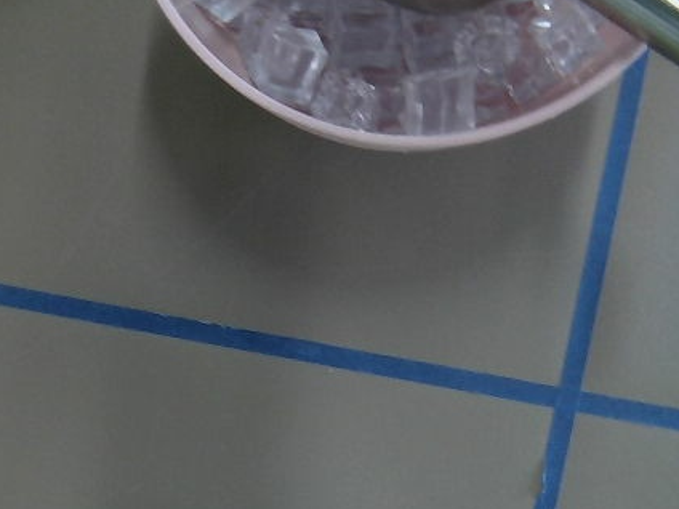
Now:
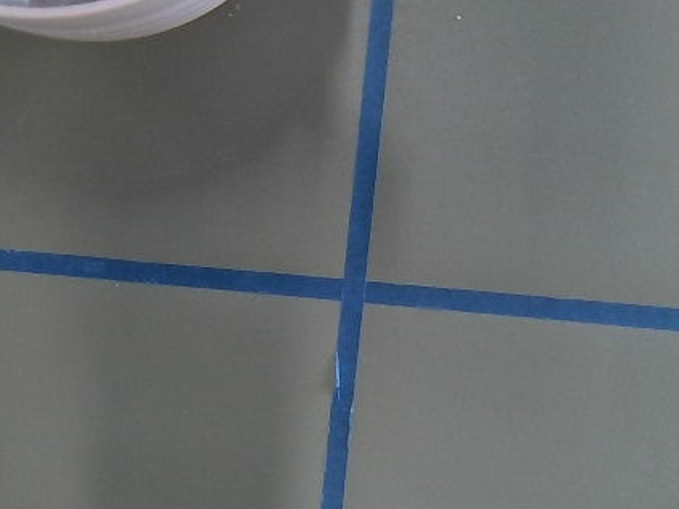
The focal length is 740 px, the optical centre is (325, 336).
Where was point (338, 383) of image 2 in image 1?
[543, 487]
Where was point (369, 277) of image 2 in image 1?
[583, 388]
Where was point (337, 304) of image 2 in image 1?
[549, 411]
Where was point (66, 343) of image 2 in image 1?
[273, 423]
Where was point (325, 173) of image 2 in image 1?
[551, 282]
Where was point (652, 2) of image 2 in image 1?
out of view
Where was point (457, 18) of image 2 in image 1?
out of view
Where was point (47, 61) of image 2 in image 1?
[281, 140]
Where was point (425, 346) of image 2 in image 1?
[631, 460]
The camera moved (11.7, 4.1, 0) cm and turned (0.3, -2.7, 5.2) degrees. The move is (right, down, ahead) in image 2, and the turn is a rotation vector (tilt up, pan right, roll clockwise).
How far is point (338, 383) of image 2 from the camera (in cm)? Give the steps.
Match in image 1: (543, 487)
Lens distortion: small
With the camera's turn undone = (543, 487) rotated by (-0.3, 2.7, -5.2) degrees = (595, 471)
Disparity in x = 595 - 338 = 257 px
Pixels from centre = 595 - 325 = 270 px
Depth = (focal length * move right - pixels from centre * move ahead) / disparity = (740 * 11.7 - 270 * 0) / 257 = (8658 - 0) / 257 = 8658 / 257 = 33.7 cm
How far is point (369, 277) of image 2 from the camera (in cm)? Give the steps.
Match in image 1: (583, 388)
Lens distortion: small
With the camera's turn undone = (583, 388) rotated by (-0.3, 2.7, -5.2) degrees = (627, 367)
Disparity in x = 627 - 369 = 258 px
Pixels from centre = 627 - 325 = 302 px
Depth = (focal length * move right - pixels from centre * move ahead) / disparity = (740 * 11.7 - 302 * 0) / 258 = (8658 - 0) / 258 = 8658 / 258 = 33.6 cm
